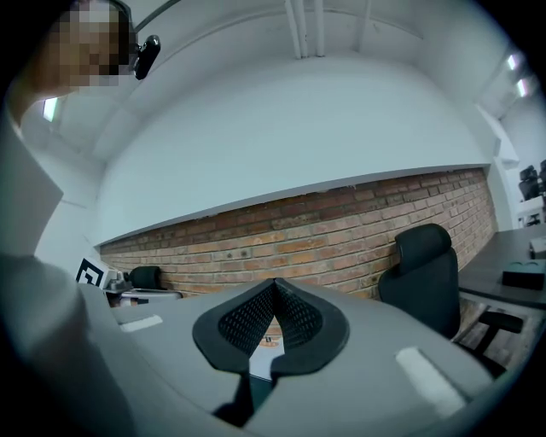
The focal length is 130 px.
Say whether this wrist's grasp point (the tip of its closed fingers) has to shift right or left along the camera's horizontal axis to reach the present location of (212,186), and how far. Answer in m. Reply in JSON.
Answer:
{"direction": "left", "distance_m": 0.291}

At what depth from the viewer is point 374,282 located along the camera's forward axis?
18.67 inches

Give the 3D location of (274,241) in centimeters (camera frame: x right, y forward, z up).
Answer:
(0.1, 60.7, -12.6)

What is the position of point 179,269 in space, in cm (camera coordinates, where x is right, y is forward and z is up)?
(-60.6, 68.4, -34.4)

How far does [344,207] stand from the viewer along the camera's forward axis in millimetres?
573

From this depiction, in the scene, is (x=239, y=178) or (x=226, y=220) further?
(x=226, y=220)

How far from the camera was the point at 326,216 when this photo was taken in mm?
582

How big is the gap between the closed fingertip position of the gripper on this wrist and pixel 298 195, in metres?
0.506

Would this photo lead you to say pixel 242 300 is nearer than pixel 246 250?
Yes

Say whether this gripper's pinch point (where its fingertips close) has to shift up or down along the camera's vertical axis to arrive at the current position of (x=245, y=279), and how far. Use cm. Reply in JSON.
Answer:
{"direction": "down", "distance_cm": 26.6}

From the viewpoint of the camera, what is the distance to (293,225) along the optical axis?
604 mm

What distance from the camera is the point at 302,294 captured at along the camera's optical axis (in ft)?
0.236

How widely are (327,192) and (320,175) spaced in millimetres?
149

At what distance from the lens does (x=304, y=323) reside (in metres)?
0.062

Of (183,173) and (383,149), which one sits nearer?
(383,149)

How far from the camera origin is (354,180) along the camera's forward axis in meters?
0.495

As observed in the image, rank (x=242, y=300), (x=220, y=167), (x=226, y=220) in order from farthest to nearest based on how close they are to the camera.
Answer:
(x=226, y=220) → (x=220, y=167) → (x=242, y=300)

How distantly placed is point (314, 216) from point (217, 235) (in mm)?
516

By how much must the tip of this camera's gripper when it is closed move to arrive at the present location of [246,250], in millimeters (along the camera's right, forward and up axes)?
(-133, 518, -122)

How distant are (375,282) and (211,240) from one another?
871mm

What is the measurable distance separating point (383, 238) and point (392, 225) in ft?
0.275

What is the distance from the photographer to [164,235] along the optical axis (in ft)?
2.500

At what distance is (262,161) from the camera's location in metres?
0.549

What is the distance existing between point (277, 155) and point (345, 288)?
0.672 meters

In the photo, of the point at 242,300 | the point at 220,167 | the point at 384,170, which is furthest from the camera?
the point at 220,167

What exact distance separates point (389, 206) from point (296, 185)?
50.3cm

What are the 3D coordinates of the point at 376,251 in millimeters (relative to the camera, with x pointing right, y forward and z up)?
(482, 501, -168)
